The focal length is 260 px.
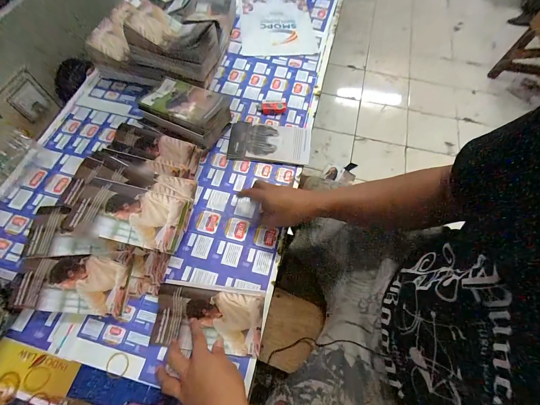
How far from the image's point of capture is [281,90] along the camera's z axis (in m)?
0.674

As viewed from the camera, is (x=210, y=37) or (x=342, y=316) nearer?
(x=342, y=316)

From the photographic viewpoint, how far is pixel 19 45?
0.577 m

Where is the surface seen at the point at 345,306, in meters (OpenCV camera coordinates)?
(0.134, 0.184, 0.456)

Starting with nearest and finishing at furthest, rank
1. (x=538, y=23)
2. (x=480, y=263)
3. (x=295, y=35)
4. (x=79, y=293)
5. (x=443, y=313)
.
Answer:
1. (x=480, y=263)
2. (x=443, y=313)
3. (x=79, y=293)
4. (x=295, y=35)
5. (x=538, y=23)

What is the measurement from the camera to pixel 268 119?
628mm

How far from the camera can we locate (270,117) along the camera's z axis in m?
0.630

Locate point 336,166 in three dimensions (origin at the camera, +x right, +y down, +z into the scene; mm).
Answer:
(379, -206, 1456)

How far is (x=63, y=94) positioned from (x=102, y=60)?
15.3 cm

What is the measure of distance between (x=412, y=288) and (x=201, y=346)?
0.990ft

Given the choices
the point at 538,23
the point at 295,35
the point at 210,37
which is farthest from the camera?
the point at 538,23

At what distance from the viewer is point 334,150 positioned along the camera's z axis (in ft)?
4.854

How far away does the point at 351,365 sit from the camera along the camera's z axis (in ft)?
1.285

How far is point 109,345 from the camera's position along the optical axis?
414 millimetres

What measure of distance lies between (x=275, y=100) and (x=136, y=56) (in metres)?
0.346

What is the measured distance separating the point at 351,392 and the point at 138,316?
35.2 centimetres

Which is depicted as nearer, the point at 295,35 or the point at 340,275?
the point at 340,275

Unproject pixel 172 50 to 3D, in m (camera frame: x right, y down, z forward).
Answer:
(-0.218, -0.340, 0.575)

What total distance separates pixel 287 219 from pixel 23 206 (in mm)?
533

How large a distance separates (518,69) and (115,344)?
2334 mm

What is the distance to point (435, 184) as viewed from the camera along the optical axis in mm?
398

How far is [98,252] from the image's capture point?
449 mm
